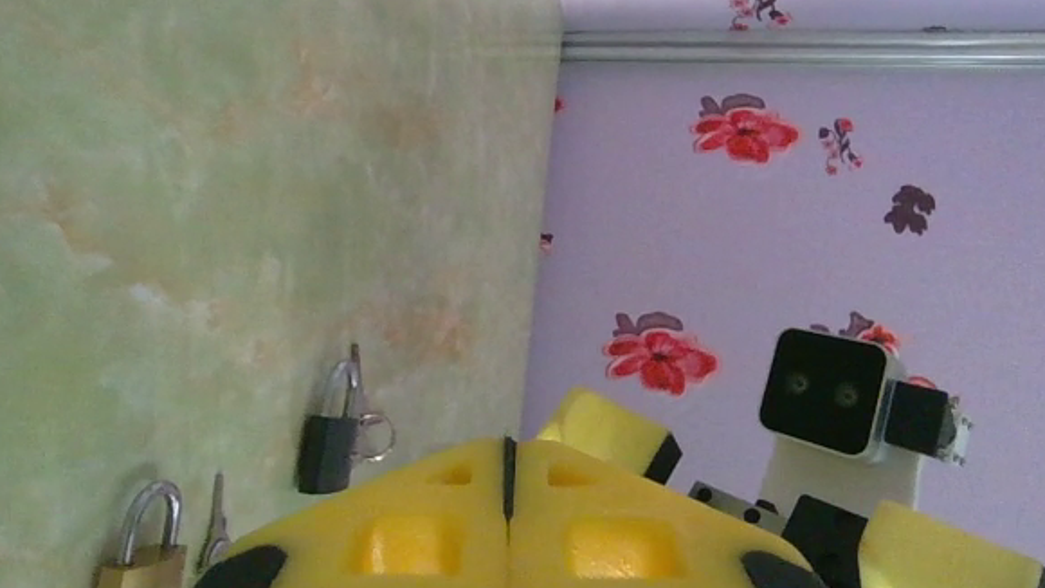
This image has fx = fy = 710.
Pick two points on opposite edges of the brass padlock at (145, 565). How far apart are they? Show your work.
Real span ≈ 1.8 cm
Edges: (116, 560), (182, 572)
Apparent span = √((182 - 116)² + (572 - 560)²) = 67 px
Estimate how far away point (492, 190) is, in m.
0.548
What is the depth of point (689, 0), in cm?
78.1
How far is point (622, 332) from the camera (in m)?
0.773
